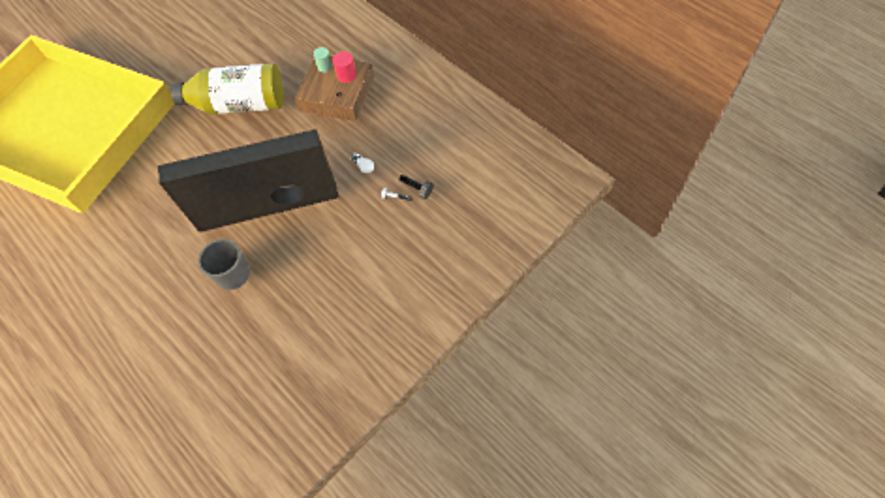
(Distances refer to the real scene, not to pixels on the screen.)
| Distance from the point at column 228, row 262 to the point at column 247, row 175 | 4.7 inches |
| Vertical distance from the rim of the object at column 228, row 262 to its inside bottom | 1.7 inches |
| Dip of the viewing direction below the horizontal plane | 64° |
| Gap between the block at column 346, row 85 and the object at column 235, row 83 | 0.9 inches |
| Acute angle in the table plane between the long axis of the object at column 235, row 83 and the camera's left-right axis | 4° |
